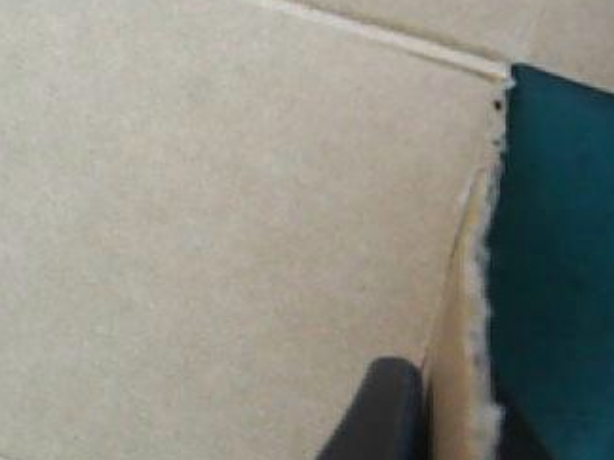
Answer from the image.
Relative to the camera, the spot at (x=86, y=392) sits at a depth of 18.9 centimetres.
The spot at (x=40, y=232) sits deeper in the scene than the spot at (x=343, y=71), by 3.2 centimetres.
Straight-line distance, the spot at (x=86, y=392) to the spot at (x=116, y=415): 0.7 centimetres.
Looking through the camera, the spot at (x=198, y=274) is about 17.1 centimetres away.
Between the spot at (x=364, y=4) and the spot at (x=116, y=415), the one that comes first in depth is the spot at (x=364, y=4).
In this image, the depth of the spot at (x=46, y=149) is roughly 17.6 centimetres.
distance from the spot at (x=46, y=149) to the spot at (x=364, y=4) is roughly 6.6 centimetres
